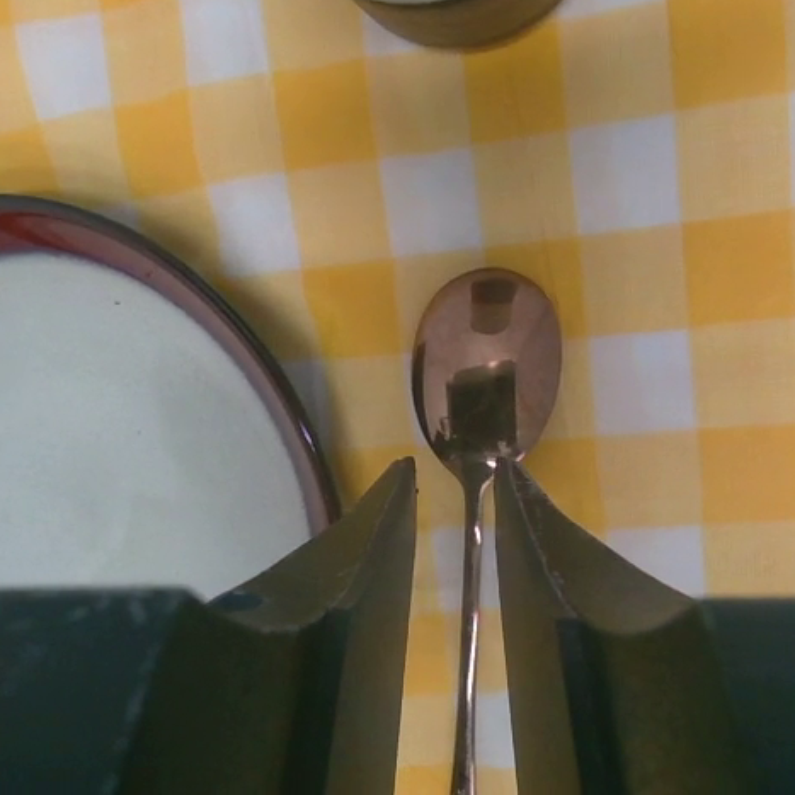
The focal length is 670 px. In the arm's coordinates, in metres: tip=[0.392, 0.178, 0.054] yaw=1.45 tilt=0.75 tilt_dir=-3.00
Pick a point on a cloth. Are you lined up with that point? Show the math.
Cloth: pixel (668, 155)
Spot straight below the gripper: (475, 450)
Offset right in the picture: about 0.045 m
Offset up in the picture: about 0.073 m
Picture right, in the arm's axes = (cos(yaw), sin(yaw)) = (cos(1.45), sin(1.45)) = (0.121, 0.993)
Picture up, in the arm's axes = (-sin(yaw), cos(yaw)) = (-0.993, 0.121)
Move = offset right * picture right + offset up * picture up = 0.045 * (0.121, 0.993) + 0.073 * (-0.993, 0.121) = (-0.067, 0.054) m
New position = tip + move = (0.392, 0.178) + (-0.067, 0.054) = (0.325, 0.232) m
Length of the move = sqrt((-0.067)^2 + 0.054^2) = 0.086 m
Lined up (within 0.02 m)? 0.086 >= 0.02, so no
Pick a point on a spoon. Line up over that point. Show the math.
Spoon: pixel (486, 351)
Spot straight below the gripper: (475, 450)
Offset right in the picture: about 0.003 m
Offset up in the picture: about 0.026 m
Picture right, in the arm's axes = (cos(yaw), sin(yaw)) = (cos(1.45), sin(1.45)) = (0.121, 0.993)
Picture up, in the arm's axes = (-sin(yaw), cos(yaw)) = (-0.993, 0.121)
Move = offset right * picture right + offset up * picture up = 0.003 * (0.121, 0.993) + 0.026 * (-0.993, 0.121) = (-0.025, 0.006) m
New position = tip + move = (0.392, 0.178) + (-0.025, 0.006) = (0.367, 0.184) m
Length of the move = sqrt((-0.025)^2 + 0.006^2) = 0.026 m
Already lined up (within 0.02 m)? 0.026 >= 0.02, so no
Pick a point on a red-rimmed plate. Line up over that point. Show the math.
Red-rimmed plate: pixel (111, 436)
Spot straight below the gripper: (475, 450)
Offset right in the picture: about -0.115 m
Offset up in the picture: about -0.004 m
Picture right, in the arm's axes = (cos(yaw), sin(yaw)) = (cos(1.45), sin(1.45)) = (0.121, 0.993)
Picture up, in the arm's axes = (-sin(yaw), cos(yaw)) = (-0.993, 0.121)
Move = offset right * picture right + offset up * picture up = -0.115 * (0.121, 0.993) + (-0.004) * (-0.993, 0.121) = (-0.010, -0.115) m
New position = tip + move = (0.392, 0.178) + (-0.010, -0.115) = (0.382, 0.063) m
Length of the move = sqrt((-0.010)^2 + (-0.115)^2) = 0.115 m
Already lined up (within 0.02 m)? 0.115 >= 0.02, so no
